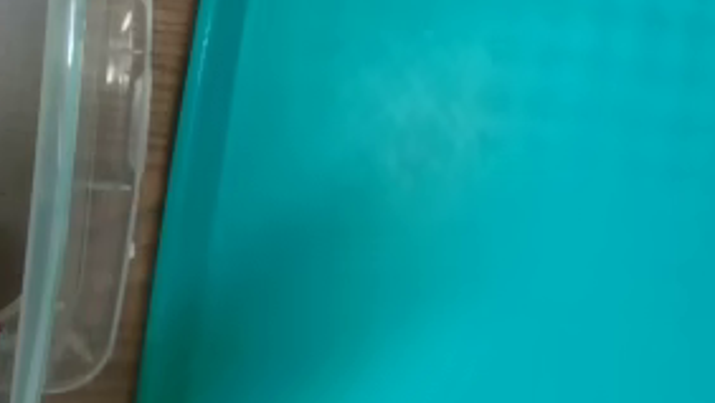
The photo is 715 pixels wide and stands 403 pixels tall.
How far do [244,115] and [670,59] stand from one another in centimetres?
15.8

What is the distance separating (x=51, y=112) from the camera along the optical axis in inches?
7.18

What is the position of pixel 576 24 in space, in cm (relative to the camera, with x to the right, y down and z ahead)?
(7.9, -6.5, 29.9)

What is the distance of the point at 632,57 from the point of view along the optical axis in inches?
11.93

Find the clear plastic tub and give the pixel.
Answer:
(67,87)

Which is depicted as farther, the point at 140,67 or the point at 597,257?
the point at 597,257

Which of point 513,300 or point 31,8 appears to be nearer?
point 31,8

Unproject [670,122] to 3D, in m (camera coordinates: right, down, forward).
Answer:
(0.115, -0.029, 0.306)

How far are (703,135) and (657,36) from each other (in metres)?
0.04

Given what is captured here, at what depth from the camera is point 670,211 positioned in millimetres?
309

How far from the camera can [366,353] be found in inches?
11.76

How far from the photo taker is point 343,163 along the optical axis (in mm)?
293

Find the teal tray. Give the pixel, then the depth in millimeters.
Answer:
(584,163), 303 millimeters

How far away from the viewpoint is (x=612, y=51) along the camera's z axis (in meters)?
0.30

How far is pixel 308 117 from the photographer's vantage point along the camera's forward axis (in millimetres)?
290

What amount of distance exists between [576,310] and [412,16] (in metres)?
0.12

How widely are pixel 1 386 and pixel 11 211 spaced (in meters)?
0.08

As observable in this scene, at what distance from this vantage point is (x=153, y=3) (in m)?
0.28
